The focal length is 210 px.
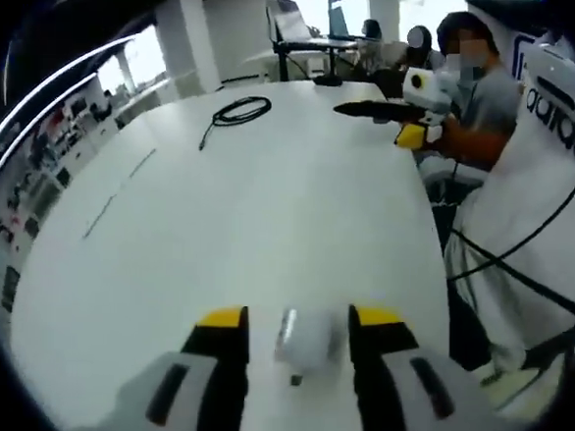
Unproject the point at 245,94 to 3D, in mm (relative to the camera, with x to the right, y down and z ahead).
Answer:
(-151, -423, 625)

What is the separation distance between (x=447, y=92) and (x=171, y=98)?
3634mm

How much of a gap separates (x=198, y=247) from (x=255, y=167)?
15.3 centimetres

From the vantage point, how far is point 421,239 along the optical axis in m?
0.192

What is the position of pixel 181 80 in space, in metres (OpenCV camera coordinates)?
(-2.153, -2.649, 3.040)

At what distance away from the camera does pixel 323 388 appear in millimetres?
118

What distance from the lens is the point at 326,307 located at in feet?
0.542

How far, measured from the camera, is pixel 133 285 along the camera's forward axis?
0.649 feet

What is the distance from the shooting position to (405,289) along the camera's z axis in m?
0.161

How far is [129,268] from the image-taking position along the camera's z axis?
0.706 ft

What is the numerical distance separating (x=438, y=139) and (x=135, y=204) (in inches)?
20.44

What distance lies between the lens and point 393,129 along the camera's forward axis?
0.352 metres

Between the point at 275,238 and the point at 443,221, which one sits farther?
the point at 443,221

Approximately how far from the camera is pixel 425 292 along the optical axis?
0.504 feet

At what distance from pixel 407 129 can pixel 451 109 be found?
0.146 m

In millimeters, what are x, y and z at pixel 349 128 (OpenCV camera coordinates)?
(121, -171, 364)

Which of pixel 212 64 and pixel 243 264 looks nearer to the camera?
pixel 243 264

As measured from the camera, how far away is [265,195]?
0.875 feet

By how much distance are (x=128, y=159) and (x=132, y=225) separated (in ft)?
1.128

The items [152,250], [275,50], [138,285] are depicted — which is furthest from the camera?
[275,50]

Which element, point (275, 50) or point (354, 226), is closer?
point (354, 226)

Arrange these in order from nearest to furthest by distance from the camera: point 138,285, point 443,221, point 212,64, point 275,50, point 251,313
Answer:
point 251,313, point 138,285, point 443,221, point 275,50, point 212,64

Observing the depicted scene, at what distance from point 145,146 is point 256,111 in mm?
356
